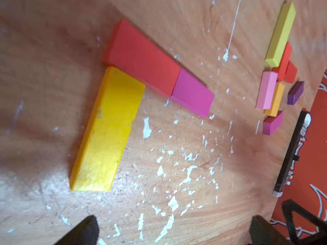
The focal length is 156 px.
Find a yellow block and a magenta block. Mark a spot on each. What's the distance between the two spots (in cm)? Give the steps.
Yellow block: at (107, 130), depth ~ 11.9 cm
Magenta block: at (191, 96), depth ~ 16.2 cm
Offset across the image ~ 7.7 cm
Depth offset = 16.2 - 11.9 = 4.3 cm
Total distance = sqrt(offset across the image**2 + depth offset**2) = sqrt(7.7**2 + 4.3**2) = 8.8 cm
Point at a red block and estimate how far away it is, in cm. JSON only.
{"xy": [143, 62], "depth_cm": 12.3}
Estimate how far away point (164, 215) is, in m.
0.20
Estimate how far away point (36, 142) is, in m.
0.10
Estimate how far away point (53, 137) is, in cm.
11.0
